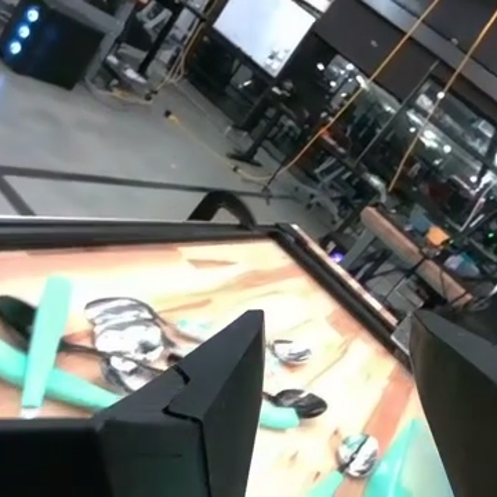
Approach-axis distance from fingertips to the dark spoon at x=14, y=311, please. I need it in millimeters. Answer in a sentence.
Projected onto the approach axis, the distance from the fingertips to the dark spoon at x=14, y=311 comes to 169mm.
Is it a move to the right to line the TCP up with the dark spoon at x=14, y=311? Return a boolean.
false
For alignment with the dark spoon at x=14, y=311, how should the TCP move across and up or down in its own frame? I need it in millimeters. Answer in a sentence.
In the gripper's own frame, pointing the fingers straight at the dark spoon at x=14, y=311 calls for a shift of 200mm to the left and 83mm down.
